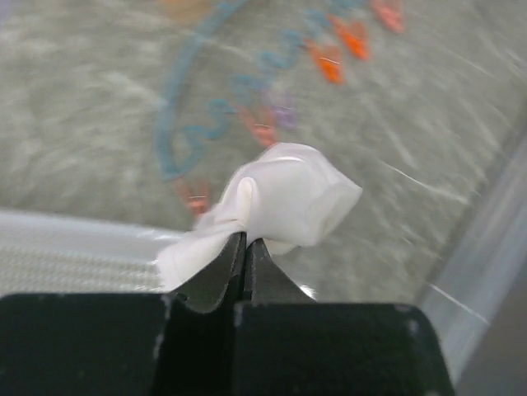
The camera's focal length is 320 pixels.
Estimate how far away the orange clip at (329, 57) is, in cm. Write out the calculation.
Physical size ≈ 3.9 cm
Edge pixels: (317, 64), (340, 53)
Size in the image = sqrt((340 - 317)^2 + (64 - 53)^2) = 25 px
Distance from the camera = focal length * physical size / size in the image = 320 * 3.9 / 25 = 49.9 cm
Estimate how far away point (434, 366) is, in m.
0.03
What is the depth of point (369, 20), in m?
0.48
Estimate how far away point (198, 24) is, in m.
0.47
